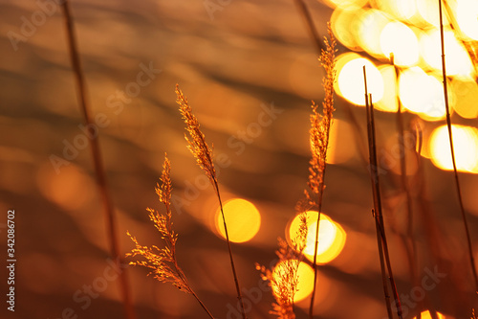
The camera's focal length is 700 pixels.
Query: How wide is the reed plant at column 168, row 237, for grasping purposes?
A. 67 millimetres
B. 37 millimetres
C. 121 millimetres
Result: A
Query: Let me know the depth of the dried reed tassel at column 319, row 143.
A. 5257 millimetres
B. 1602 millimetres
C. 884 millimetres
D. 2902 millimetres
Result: C
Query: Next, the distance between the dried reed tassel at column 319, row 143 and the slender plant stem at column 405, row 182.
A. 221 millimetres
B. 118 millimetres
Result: A
